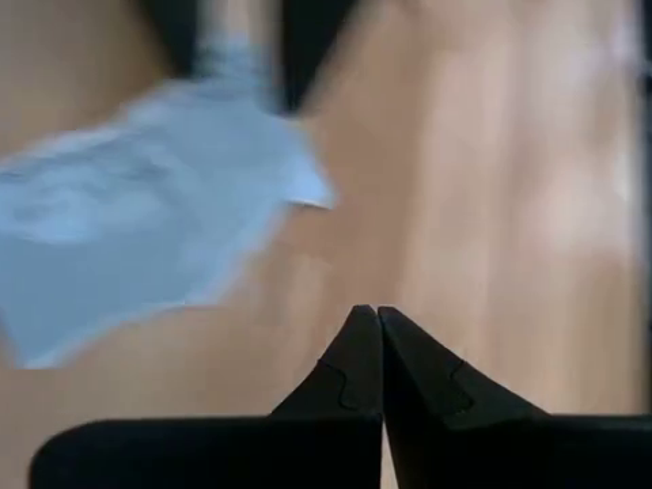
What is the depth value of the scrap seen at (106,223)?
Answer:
~121 mm
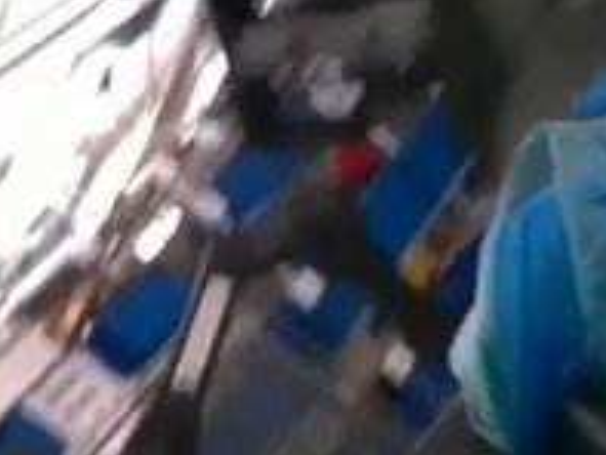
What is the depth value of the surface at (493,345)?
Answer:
~93 mm
